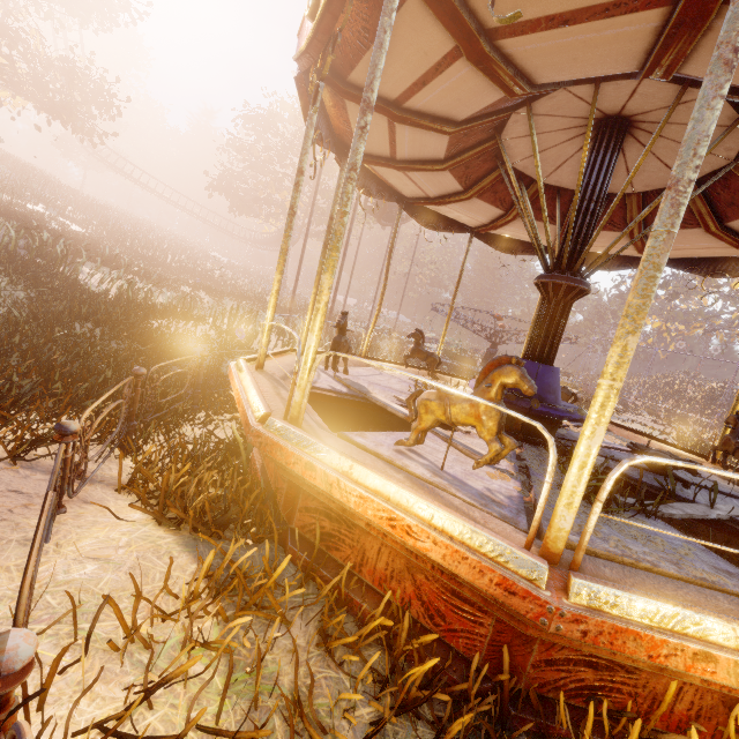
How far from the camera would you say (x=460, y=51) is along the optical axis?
319 cm

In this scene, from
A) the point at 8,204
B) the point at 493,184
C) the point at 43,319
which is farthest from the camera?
the point at 8,204

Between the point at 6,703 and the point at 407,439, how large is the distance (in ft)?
8.14

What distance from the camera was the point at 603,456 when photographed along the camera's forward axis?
5090 mm

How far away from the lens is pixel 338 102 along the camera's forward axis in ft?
15.2

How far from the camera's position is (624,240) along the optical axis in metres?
6.66

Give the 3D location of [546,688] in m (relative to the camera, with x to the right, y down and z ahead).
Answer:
(1.01, 1.81, 2.10)

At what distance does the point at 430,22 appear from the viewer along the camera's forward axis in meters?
3.01

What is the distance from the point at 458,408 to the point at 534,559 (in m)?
1.24

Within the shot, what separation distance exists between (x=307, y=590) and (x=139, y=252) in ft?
104

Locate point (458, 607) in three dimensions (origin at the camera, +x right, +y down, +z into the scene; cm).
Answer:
(55, 146, 226)

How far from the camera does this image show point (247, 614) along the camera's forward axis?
8.04ft

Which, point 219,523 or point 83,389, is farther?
point 83,389

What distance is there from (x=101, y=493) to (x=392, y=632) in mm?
3045

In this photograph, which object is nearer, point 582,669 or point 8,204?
point 582,669

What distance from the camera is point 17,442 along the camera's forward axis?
3.42 metres

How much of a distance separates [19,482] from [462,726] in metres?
3.87

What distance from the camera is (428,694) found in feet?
6.61

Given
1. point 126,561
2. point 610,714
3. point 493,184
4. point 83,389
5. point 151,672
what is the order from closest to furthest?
point 151,672, point 610,714, point 126,561, point 83,389, point 493,184

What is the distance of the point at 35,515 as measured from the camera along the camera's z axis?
2781 mm

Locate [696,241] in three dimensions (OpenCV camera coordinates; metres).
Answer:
(5.22, -2.03, 5.89)

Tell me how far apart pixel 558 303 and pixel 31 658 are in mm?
5594

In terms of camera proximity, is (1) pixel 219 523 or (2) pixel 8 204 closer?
(1) pixel 219 523
